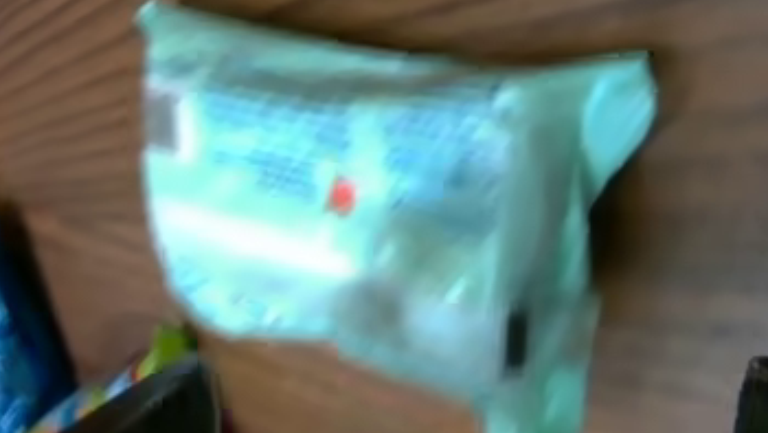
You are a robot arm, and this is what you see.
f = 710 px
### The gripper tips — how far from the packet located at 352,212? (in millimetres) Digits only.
38

